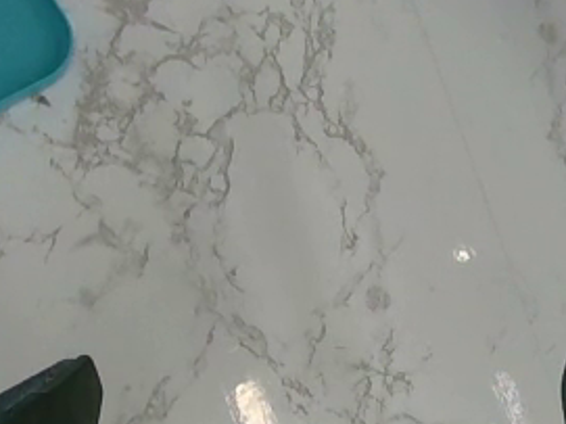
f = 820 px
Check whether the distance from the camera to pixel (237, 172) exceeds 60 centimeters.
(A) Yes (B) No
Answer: (B)
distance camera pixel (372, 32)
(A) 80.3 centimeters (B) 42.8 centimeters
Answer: (B)
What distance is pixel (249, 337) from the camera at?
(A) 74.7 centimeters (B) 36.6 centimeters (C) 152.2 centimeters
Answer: (B)
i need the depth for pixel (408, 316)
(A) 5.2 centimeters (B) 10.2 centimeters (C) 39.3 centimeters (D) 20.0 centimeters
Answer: (C)
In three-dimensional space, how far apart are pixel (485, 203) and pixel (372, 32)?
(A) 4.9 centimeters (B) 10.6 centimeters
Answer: (B)
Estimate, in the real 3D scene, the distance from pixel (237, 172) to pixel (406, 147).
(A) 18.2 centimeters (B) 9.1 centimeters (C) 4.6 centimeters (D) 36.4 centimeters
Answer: (B)
